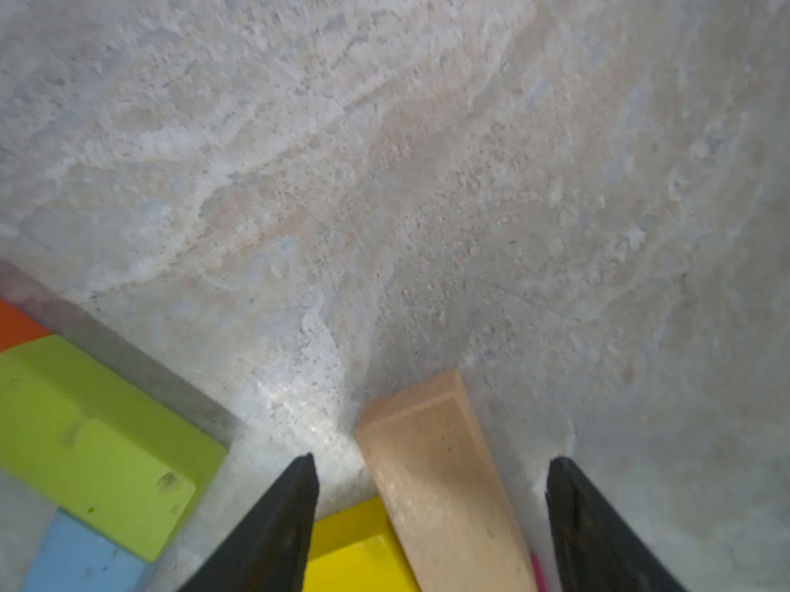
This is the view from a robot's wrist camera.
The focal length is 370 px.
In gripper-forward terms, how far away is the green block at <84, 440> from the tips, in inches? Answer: Estimated 0.3 inches.
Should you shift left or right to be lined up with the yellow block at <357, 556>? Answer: Looks like left.
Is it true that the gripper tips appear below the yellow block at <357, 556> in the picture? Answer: No.
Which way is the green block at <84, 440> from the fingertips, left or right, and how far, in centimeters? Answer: Close to 9.7 centimeters left.
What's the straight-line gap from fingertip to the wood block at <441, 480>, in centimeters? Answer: I estimate 0.5 centimeters.
